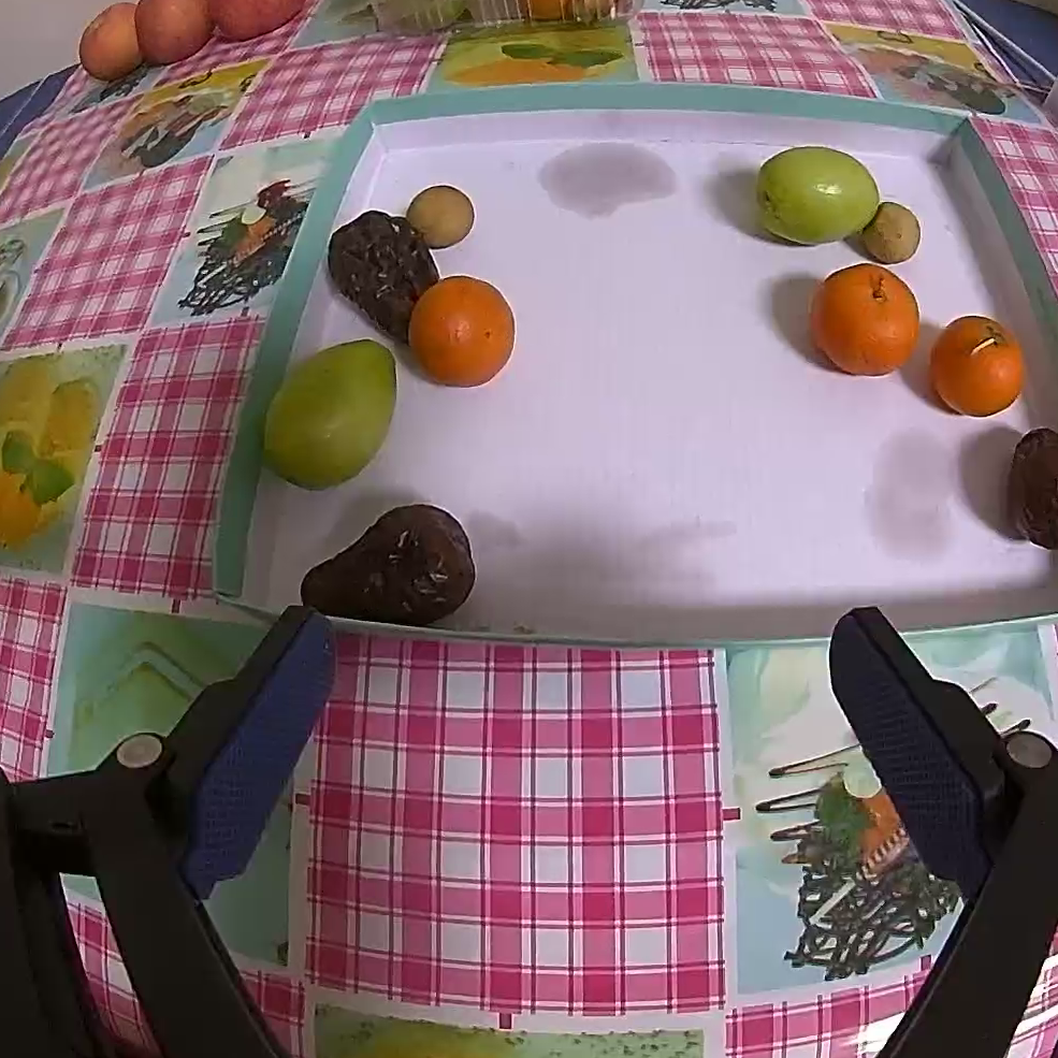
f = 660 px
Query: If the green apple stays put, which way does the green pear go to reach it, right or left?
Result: Right
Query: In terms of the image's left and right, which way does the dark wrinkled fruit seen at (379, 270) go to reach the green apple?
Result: Right
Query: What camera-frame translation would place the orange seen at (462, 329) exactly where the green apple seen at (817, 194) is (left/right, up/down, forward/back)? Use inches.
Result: 4.9 inches right, then 2.2 inches up, then 0.7 inches forward
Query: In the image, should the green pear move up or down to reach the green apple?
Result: Up
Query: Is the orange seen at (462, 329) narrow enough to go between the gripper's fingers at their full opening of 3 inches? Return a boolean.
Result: True
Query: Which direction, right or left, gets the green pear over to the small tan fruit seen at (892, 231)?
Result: Right
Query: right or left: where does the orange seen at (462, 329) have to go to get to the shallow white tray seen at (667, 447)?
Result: Right
